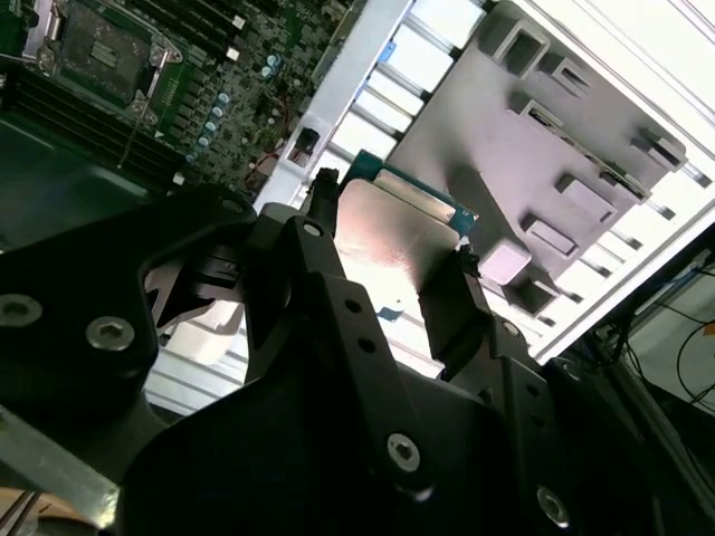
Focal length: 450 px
Operator: Depth to the fixture near (x=537, y=145), please.
Robot: ~383 millimeters.
Operator: Which one is farther, camera-wise: the spot at (x=526, y=288) or the spot at (x=197, y=92)?
Robot: The spot at (x=526, y=288).
Operator: Is the camera closer to the spot at (x=326, y=266) than to the spot at (x=536, y=32)?
Robot: Yes.
Operator: Compute the depth of the spot at (x=472, y=51) in camera coordinates.
Robot: ~346 millimeters.
Operator: The spot at (x=477, y=415) and the spot at (x=448, y=171): which of them is farther from the lens?
Robot: The spot at (x=448, y=171).
Operator: how far is the fixture near (x=537, y=145) from the spot at (x=448, y=171) in real life
Robot: ~79 millimeters.
Operator: Not the pixel distance, the real one: how far is the spot at (x=197, y=92) from the spot at (x=526, y=288)?
Robot: ~358 millimeters.
